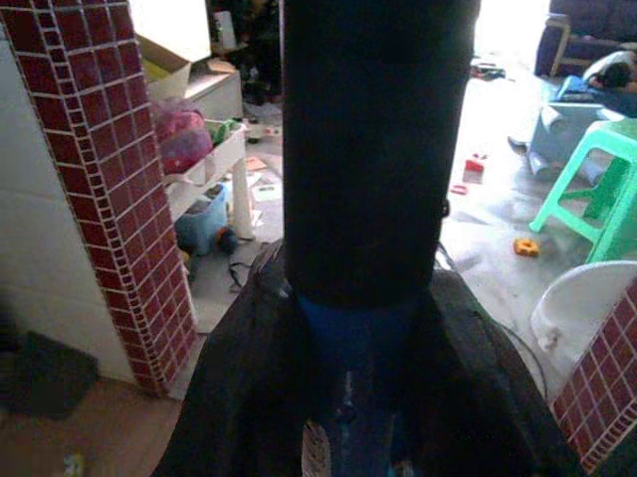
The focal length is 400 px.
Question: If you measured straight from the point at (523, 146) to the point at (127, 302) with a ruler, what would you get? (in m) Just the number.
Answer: 1.728

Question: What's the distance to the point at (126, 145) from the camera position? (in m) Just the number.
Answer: 0.584

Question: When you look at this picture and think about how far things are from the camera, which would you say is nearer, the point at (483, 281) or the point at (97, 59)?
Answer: point at (97, 59)

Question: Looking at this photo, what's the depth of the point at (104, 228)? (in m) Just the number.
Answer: 0.570

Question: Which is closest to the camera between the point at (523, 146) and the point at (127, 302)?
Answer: point at (127, 302)

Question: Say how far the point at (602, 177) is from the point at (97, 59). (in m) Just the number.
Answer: 1.367

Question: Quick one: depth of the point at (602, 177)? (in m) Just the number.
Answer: 1.239

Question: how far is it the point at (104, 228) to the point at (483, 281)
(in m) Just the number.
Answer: 0.915

